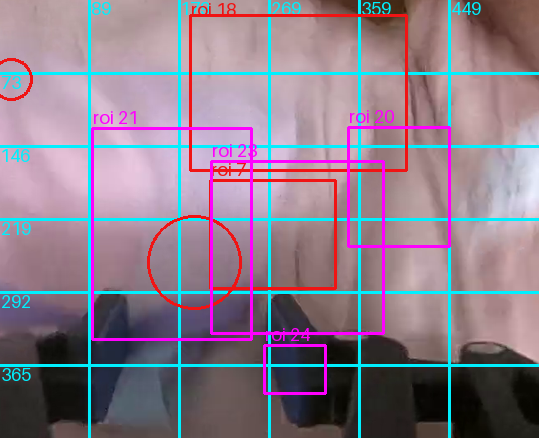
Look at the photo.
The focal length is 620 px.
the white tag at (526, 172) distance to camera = 16.9 cm
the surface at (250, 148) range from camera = 22.6 cm
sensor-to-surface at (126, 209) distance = 20.1 cm
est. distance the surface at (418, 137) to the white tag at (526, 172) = 5.3 cm
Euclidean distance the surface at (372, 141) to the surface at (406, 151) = 1.8 cm
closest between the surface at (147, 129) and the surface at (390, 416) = The surface at (390, 416)
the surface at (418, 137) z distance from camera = 21.4 cm
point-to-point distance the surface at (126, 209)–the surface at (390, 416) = 14.4 cm
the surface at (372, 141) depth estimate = 22.6 cm
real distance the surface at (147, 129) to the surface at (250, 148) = 4.2 cm
